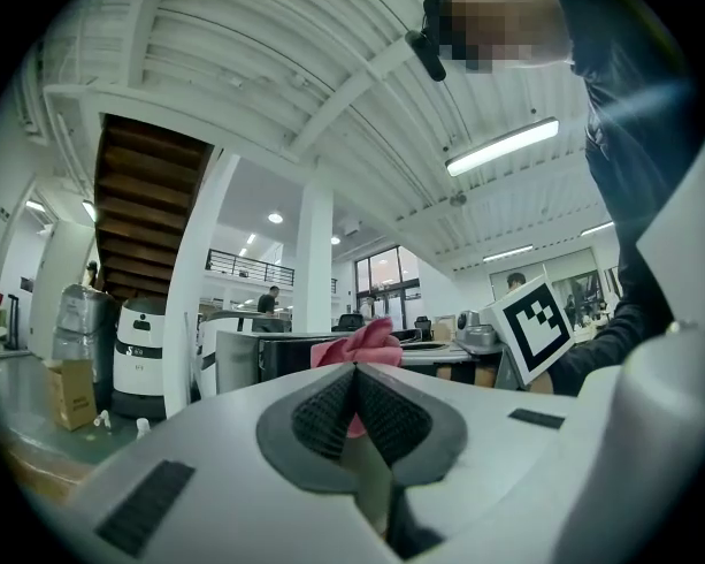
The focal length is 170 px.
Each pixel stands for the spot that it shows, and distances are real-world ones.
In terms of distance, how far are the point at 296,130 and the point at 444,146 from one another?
4.861 feet

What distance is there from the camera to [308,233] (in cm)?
137.0

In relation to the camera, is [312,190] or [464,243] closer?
[312,190]

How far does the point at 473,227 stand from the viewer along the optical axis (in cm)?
285.1

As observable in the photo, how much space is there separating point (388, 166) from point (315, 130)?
3.003ft

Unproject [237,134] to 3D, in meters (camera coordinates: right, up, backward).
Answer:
(-0.932, 1.190, -0.979)

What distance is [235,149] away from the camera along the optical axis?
110.1 centimetres

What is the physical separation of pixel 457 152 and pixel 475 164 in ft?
1.215

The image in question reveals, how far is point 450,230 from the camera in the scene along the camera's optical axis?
3014mm

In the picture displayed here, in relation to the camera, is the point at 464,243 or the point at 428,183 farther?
the point at 464,243

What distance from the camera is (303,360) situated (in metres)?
0.193

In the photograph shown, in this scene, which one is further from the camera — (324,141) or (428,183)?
(428,183)

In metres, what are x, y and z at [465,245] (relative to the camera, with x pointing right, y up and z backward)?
(2.620, 0.831, -3.580)

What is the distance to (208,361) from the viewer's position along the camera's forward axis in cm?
103.9

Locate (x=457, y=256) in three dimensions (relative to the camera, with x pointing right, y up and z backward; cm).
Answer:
(250.4, 61.0, -376.8)

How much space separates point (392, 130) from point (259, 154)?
4.081 feet

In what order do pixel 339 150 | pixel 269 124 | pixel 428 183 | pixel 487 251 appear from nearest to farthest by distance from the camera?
pixel 269 124
pixel 339 150
pixel 428 183
pixel 487 251

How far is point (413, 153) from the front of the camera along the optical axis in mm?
1527

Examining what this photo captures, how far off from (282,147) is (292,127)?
0.808 ft

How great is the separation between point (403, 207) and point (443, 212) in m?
0.592

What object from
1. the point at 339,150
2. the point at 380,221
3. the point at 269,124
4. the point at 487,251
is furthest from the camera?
the point at 487,251

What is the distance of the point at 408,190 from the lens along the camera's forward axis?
6.809 feet

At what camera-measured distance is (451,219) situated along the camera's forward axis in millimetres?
2643
